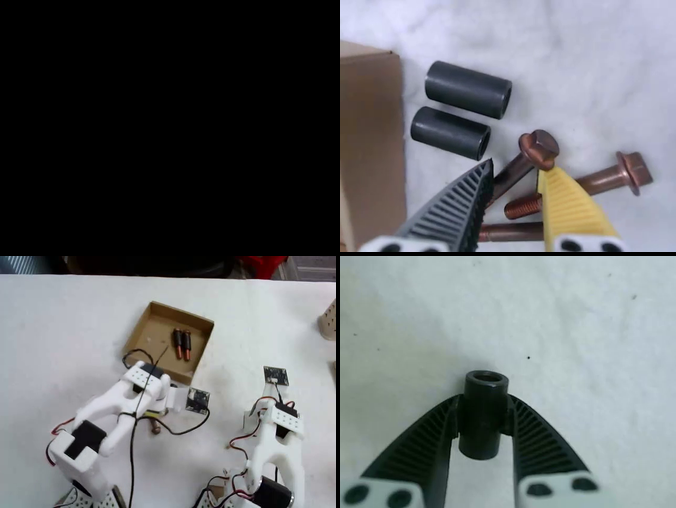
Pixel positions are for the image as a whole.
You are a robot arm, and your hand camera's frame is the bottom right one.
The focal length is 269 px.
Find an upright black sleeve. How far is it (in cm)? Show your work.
Location: (485, 412)
Endpoints: (480, 460), (490, 371)
Apparent span = sqrt((490 - 480)^2 + (460 - 371)^2) = 90 px
Physical span: about 3.8 cm
Distance = focal length * physical span / apparent span = 269 * 3.8 / 90 = 11.4 cm
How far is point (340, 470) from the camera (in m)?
0.131
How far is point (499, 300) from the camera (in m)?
0.110
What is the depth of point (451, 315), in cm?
11.2
